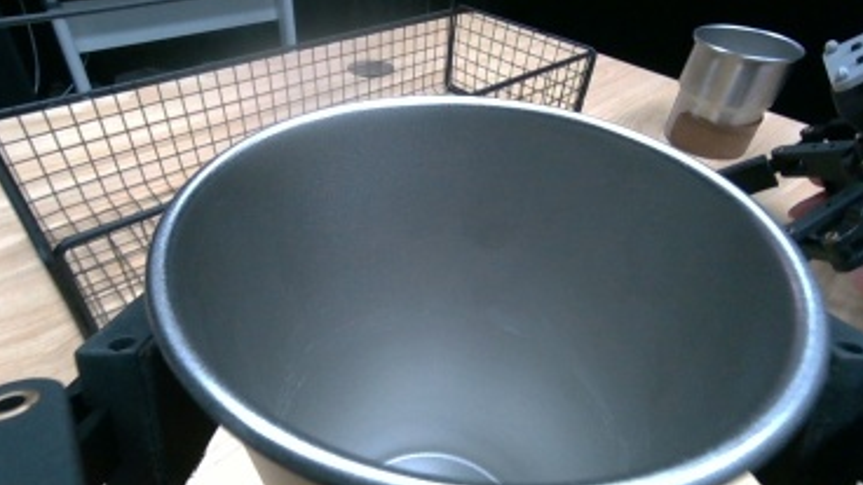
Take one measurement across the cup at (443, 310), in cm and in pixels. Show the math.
Physical size ≈ 7.4 cm
Opposite edges: (151, 310), (821, 310)
Size in pixels = 821 - 151 = 670 px
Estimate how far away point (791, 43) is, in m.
0.39
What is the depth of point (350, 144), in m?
0.09
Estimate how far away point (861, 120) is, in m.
0.25
